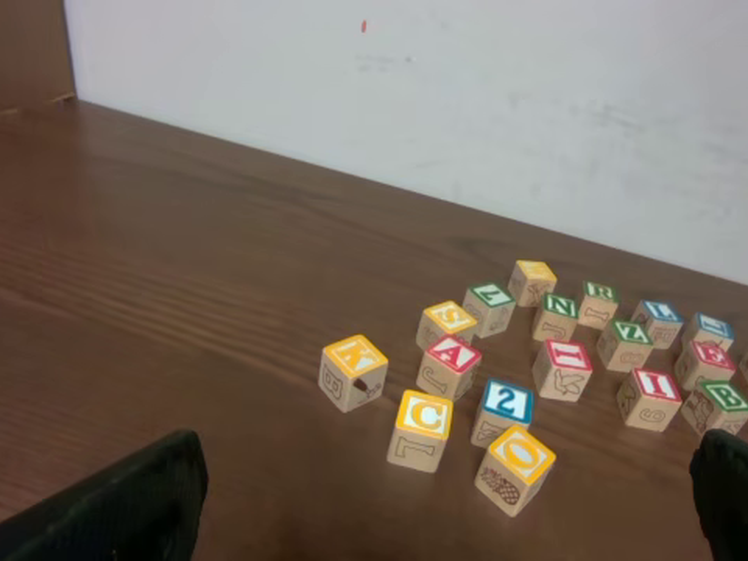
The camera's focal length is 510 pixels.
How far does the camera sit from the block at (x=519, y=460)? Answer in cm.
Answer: around 27.1 centimeters
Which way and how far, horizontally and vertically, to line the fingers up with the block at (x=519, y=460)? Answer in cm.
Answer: right by 4.1 centimeters, down by 13.3 centimeters
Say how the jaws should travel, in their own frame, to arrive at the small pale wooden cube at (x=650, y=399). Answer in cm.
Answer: right by 14.0 centimeters, down by 15.1 centimeters, forward by 20.2 centimeters
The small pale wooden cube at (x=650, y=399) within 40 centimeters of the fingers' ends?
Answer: yes
